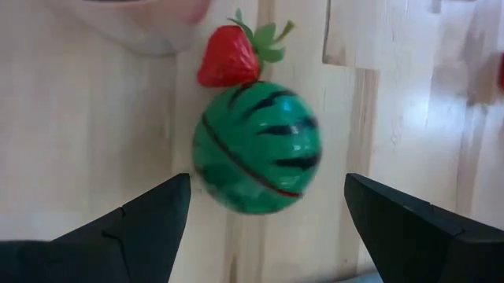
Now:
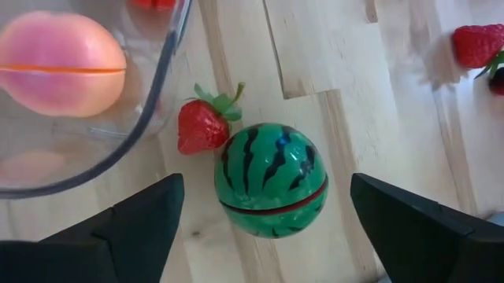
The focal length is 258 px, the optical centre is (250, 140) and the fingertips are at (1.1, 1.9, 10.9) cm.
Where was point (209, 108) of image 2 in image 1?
[249, 39]
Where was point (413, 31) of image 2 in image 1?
[469, 36]
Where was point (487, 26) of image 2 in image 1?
out of view
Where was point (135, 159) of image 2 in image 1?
[146, 73]
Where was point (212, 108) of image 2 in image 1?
[251, 40]
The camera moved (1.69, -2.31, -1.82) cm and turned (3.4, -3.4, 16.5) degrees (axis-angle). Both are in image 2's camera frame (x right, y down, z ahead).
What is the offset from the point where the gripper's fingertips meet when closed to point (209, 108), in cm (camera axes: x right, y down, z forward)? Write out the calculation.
Match in image 1: (249, 39)
Lens distortion: small
Corrected for the turn = (249, 39) rotated by (-3.4, 3.4, -16.5) degrees = (238, 58)
Shift in y = 58 − 108 = -50 px
Pixels from centre = 58 − 140 = -82 px
Depth = (focal length × move down − pixels from centre × move ahead) ÷ shift = (258 × (-2.31) − (-82) × (-1.82)) ÷ (-50) = (-595.98 − 149.24) ÷ (-50) = -745.22 ÷ (-50) = 14.9 cm
Right of the camera = (x − centre x) × depth ÷ focal length = (209 − 250) × 14.9 ÷ 258 = -2.4 cm
Down from the camera = (y − centre y) × depth ÷ focal length = (108 − 140) × 14.9 ÷ 258 = -1.8 cm
From the fingertips = (right, down, depth) − fingertips = (-2.4, -1.8, 14.9) − (1.1, 1.9, 10.9) = (-3.5, -3.7, 4.0) cm
Between the fingers? no
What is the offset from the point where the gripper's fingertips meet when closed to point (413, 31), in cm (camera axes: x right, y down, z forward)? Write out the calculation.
Match in image 1: (469, 36)
Lens distortion: small
Corrected for the turn = (469, 36) rotated by (-3.4, 3.4, -16.5) degrees = (451, -12)
Shift in y = -12 − 31 = -43 px
Pixels from centre = -12 − 140 = -152 px
Depth = (focal length × move down − pixels from centre × move ahead) ÷ shift = (258 × (-2.31) − (-152) × (-1.82)) ÷ (-43) = (-595.98 − 276.64) ÷ (-43) = -872.62 ÷ (-43) = 20.3 cm
Right of the camera = (x − centre x) × depth ÷ focal length = (413 − 250) × 20.3 ÷ 258 = 12.8 cm
Down from the camera = (y − centre y) × depth ÷ focal length = (31 − 140) × 20.3 ÷ 258 = -8.6 cm
From the fingertips = (right, down, depth) − fingertips = (12.8, -8.6, 20.3) − (1.1, 1.9, 10.9) = (11.7, -10.5, 9.4) cm
Between the fingers? no
